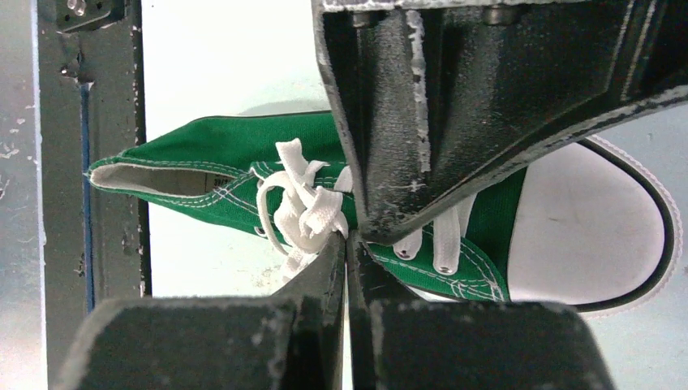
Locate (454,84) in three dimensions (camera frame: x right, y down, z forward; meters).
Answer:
(0.025, -0.025, 0.080)

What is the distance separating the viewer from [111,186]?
174 mm

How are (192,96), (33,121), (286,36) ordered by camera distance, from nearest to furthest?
(286,36) → (192,96) → (33,121)

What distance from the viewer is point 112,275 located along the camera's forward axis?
279 mm

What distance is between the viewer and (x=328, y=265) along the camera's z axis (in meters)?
0.103

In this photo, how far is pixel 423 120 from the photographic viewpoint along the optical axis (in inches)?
3.39

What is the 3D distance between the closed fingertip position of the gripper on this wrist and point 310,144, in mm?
54

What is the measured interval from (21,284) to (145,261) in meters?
0.163

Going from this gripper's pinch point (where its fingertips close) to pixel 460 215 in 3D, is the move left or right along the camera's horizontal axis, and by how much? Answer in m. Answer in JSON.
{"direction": "right", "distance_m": 0.046}

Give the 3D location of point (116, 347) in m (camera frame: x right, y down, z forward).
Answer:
(-0.021, 0.014, 0.032)

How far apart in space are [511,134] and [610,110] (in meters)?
0.019

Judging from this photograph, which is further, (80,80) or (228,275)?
(80,80)

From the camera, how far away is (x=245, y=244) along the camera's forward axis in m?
0.233

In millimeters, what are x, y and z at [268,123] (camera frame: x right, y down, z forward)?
(-41, -38, 184)

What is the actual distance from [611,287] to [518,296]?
3.1cm

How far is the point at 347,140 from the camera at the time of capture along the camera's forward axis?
9.5cm

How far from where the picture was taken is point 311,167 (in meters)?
0.145

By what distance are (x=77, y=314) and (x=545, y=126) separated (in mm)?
367

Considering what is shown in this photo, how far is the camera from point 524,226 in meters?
0.132

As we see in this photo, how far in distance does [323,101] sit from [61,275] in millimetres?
281

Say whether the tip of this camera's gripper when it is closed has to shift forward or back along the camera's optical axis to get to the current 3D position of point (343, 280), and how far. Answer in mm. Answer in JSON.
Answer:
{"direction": "back", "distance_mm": 52}

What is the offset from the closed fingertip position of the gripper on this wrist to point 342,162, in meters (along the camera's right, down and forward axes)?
(-0.001, -0.034, 0.016)

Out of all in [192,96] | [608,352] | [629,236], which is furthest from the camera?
[192,96]

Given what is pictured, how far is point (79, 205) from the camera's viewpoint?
0.291m

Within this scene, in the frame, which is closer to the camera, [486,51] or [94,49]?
[486,51]

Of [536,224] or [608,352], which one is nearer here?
[536,224]

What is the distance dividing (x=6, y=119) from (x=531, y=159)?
0.450 m
